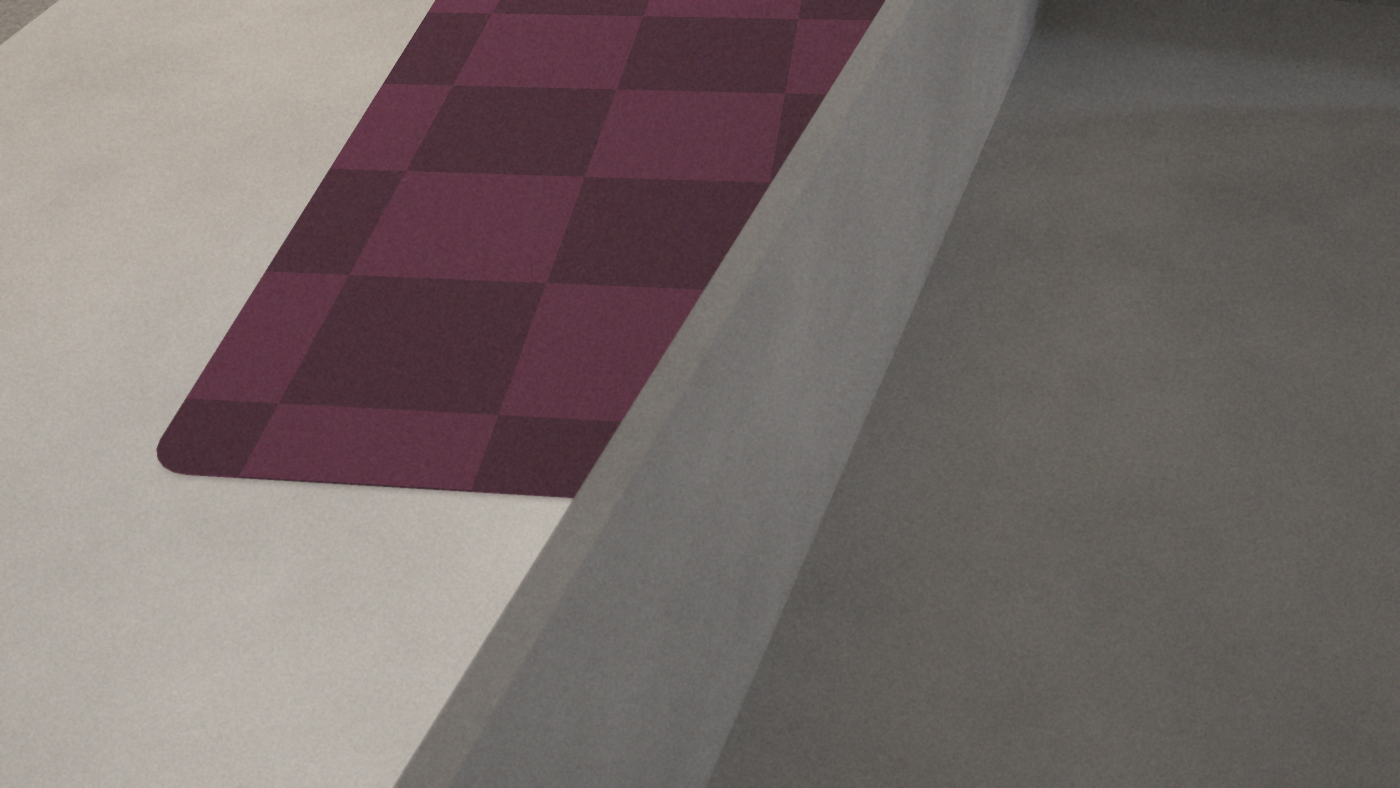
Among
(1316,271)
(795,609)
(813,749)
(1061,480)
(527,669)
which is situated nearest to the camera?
(527,669)

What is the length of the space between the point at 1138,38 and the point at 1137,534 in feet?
0.61

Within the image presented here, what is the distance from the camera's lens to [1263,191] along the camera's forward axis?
32.1 centimetres

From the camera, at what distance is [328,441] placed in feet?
0.89

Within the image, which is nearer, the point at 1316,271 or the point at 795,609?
the point at 795,609

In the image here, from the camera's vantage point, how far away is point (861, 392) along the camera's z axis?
25.9cm

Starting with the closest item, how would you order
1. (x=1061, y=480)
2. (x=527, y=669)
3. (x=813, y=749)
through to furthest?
(x=527, y=669), (x=813, y=749), (x=1061, y=480)

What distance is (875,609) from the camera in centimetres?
23.1

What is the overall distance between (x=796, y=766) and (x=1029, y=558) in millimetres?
56

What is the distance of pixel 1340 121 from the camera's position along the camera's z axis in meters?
0.34

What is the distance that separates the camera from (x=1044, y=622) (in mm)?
228

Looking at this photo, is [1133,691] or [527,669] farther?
[1133,691]

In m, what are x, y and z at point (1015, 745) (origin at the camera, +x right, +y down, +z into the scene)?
(0.045, 0.051, 0.210)

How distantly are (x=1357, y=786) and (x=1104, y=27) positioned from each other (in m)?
0.24

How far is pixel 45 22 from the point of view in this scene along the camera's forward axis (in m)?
0.42

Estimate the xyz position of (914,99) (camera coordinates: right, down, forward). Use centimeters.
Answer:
(3.7, -5.1, 25.3)

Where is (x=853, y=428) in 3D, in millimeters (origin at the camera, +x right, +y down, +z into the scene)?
(27, 6, 258)

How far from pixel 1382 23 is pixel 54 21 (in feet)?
1.21

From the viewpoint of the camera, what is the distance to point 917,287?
29.3 centimetres

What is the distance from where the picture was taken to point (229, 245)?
0.33 m

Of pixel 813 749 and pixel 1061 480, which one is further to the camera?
pixel 1061 480

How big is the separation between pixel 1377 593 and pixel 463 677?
0.16 m

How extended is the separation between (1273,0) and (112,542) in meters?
0.32
